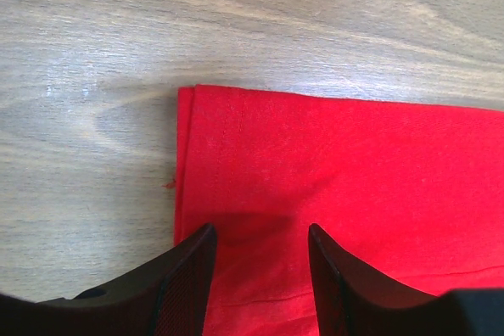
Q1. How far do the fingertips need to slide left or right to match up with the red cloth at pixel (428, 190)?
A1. 0.090 m to the right.

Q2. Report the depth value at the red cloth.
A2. 0.178 m.

